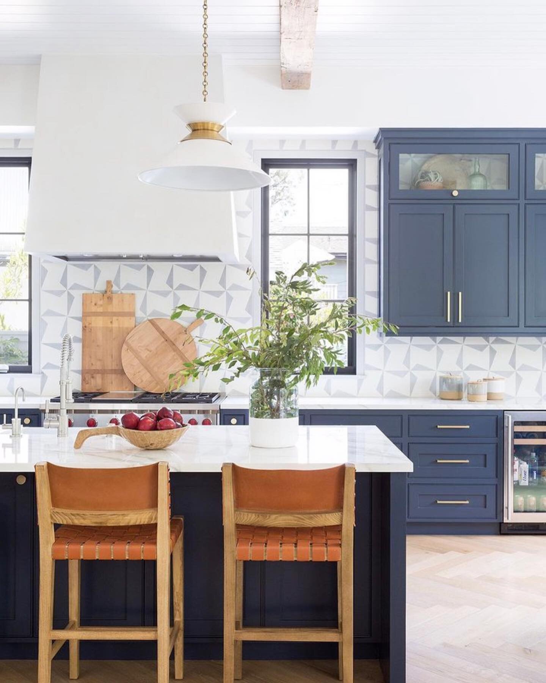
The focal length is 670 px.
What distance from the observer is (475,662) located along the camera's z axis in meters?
2.74

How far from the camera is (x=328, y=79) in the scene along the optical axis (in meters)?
4.67

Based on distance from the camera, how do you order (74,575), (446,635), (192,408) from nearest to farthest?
(74,575), (446,635), (192,408)

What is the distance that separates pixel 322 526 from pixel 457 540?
95.4 inches

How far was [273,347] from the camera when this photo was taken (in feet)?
8.73

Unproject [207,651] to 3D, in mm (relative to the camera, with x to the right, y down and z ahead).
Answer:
(-268, 1265, 2736)

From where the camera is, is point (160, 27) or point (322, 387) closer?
point (160, 27)

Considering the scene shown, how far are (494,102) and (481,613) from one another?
3.33 meters

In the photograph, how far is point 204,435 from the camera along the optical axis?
2.93m

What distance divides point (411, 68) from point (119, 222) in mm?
2260

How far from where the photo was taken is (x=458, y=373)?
16.3 ft

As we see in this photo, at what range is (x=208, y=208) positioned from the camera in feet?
13.9

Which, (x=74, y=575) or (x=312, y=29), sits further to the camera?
(x=312, y=29)

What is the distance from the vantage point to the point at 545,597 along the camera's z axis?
3422 mm

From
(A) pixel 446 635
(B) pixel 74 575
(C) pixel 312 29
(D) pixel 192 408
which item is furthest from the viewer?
(D) pixel 192 408

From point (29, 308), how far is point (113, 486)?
3.20 m

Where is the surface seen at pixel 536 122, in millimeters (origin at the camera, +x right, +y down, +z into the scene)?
(1824, -1517, 4645)

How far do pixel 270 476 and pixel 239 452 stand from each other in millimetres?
356

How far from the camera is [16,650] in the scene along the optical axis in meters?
2.75

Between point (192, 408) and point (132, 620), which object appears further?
point (192, 408)

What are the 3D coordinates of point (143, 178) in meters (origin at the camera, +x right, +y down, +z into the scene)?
(-0.48, -0.61, 2.50)

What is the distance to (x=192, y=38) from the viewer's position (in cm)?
414

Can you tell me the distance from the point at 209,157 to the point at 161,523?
3.96ft
